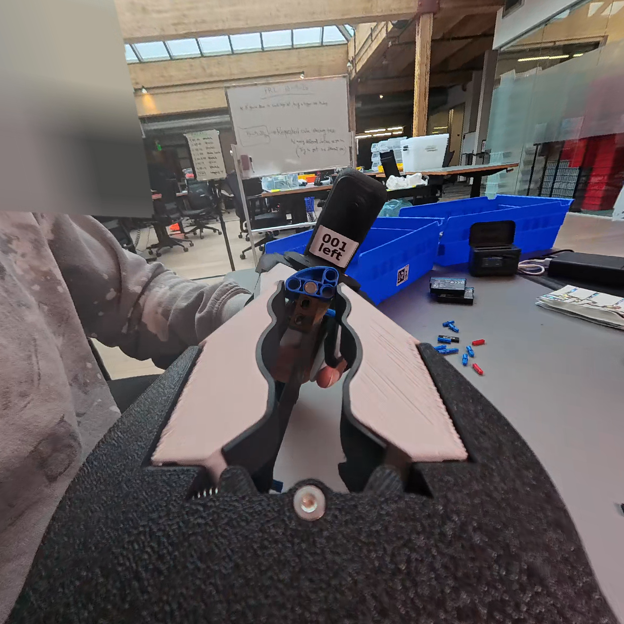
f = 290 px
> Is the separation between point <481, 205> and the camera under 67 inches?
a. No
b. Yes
b.
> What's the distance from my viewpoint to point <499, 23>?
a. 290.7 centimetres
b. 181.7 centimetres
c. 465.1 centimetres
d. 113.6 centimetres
c.
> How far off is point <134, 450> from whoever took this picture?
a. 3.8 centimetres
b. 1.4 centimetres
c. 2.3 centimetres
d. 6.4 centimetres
d.
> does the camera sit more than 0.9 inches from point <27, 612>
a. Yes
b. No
a.
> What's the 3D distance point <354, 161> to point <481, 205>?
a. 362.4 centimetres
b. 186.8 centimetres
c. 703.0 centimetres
b.
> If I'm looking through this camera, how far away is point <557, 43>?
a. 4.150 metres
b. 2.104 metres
a.
